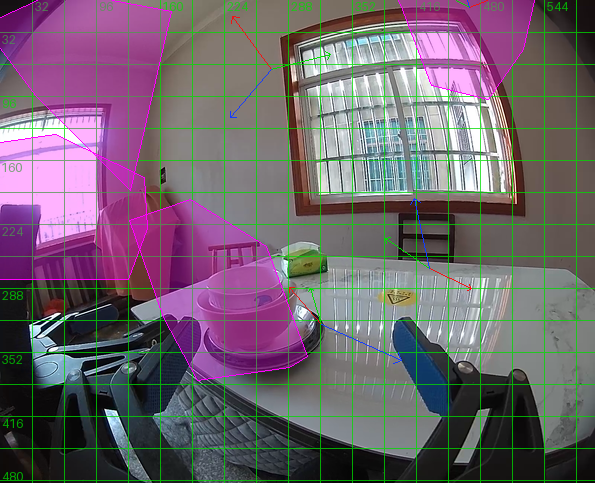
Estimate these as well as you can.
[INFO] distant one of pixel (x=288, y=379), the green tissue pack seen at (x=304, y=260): The green tissue pack seen at (x=304, y=260)
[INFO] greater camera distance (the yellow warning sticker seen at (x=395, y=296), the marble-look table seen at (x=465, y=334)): The yellow warning sticker
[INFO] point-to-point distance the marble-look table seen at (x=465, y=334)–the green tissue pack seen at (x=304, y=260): 51.1 cm
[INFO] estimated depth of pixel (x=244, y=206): 182.6 cm
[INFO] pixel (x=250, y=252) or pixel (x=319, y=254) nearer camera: Pixel (x=319, y=254)
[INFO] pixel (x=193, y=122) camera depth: 196.4 cm
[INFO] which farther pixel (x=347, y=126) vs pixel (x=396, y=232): Pixel (x=347, y=126)
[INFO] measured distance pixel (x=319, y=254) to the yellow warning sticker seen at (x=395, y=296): 29.8 cm
